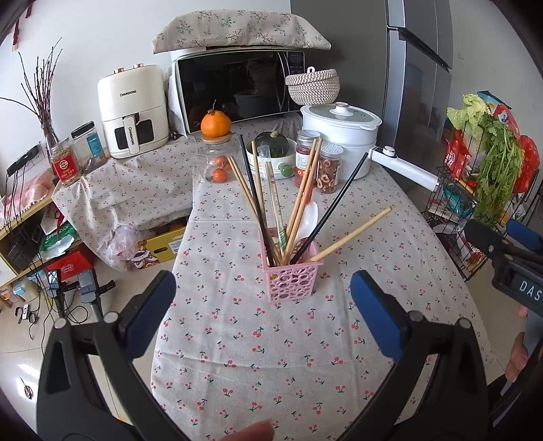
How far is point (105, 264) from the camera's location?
719 millimetres

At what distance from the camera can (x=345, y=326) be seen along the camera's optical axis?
10.41 inches

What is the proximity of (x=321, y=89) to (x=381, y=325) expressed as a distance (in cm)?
59.6

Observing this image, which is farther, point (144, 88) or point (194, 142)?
point (194, 142)

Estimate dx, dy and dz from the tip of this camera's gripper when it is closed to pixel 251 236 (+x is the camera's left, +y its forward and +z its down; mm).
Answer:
(22, 289, 12)

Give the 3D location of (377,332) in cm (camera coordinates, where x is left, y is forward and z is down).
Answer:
(-5.2, 7.3, 5.4)

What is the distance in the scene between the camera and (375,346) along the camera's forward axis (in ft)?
0.752

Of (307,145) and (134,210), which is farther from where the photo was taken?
(134,210)

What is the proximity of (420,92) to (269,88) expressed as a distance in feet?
2.013

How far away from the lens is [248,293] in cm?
32.6

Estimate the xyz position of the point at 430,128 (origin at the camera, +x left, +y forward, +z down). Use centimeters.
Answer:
(-87.7, 75.8, -44.7)

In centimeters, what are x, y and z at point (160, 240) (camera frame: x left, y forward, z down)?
(36.5, 68.4, 9.7)

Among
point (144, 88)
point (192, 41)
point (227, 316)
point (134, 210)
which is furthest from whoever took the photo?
point (134, 210)

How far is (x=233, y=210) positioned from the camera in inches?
18.96

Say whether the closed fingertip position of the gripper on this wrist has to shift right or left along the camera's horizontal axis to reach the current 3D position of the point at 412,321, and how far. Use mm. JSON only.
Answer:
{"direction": "right", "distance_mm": 62}

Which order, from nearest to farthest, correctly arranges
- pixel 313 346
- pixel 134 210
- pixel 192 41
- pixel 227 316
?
pixel 313 346 → pixel 227 316 → pixel 192 41 → pixel 134 210

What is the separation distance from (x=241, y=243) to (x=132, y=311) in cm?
34.3

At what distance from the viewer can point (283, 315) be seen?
0.291 m

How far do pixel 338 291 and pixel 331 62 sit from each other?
85.9 cm

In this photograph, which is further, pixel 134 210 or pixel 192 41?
pixel 134 210

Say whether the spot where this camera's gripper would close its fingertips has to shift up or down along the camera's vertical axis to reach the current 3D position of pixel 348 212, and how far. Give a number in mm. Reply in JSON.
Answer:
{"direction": "up", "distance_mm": 36}

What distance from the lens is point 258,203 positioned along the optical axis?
0.270 meters

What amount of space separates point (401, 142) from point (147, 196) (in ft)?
3.109

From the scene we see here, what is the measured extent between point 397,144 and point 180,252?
0.781 meters

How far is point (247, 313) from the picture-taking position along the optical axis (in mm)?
297

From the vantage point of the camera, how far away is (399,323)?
0.062m

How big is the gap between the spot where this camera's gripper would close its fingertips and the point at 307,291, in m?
0.203
